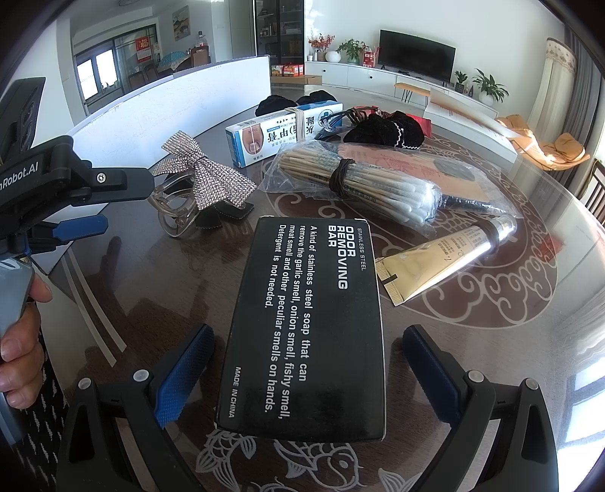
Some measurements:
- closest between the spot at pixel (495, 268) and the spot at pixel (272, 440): The spot at pixel (272, 440).
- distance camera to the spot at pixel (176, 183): 6 inches.
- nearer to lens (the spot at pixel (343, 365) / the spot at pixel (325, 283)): The spot at pixel (343, 365).
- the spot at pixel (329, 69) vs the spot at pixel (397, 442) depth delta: 83 inches.
